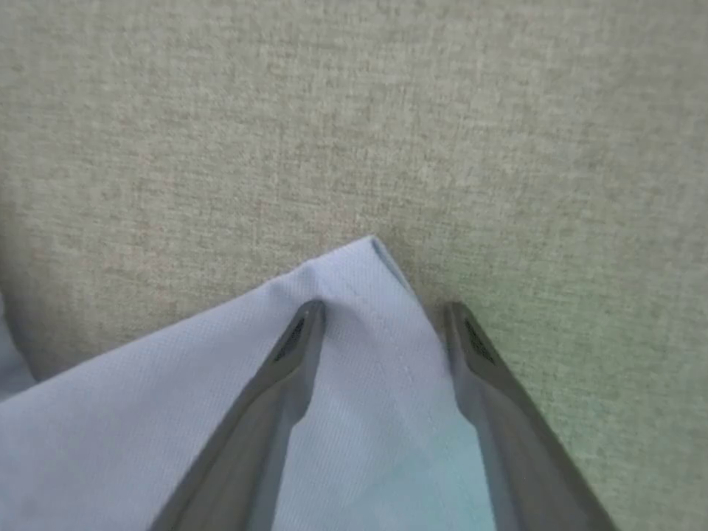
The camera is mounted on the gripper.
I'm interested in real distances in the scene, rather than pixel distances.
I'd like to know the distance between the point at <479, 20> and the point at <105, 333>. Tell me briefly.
Close to 12.5 centimeters.
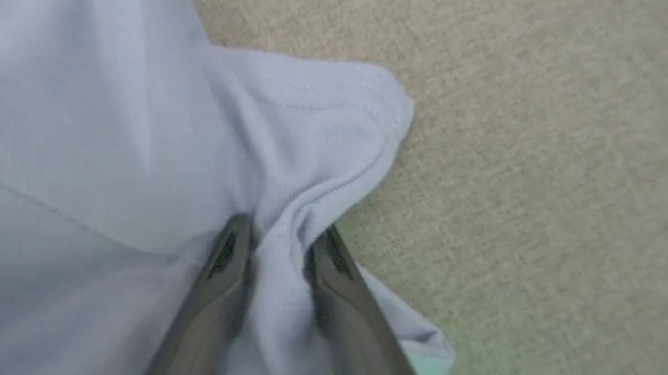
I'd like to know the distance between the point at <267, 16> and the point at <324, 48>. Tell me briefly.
Close to 2.6 centimeters.
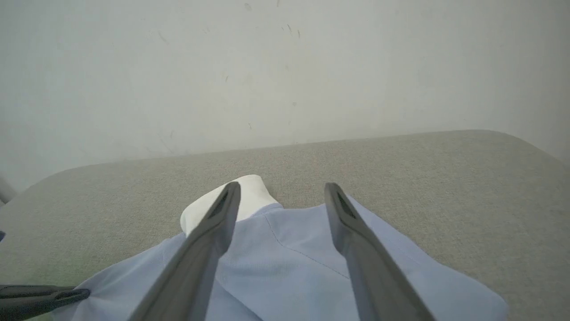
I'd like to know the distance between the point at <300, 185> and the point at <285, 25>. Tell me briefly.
Close to 33.6 centimeters.
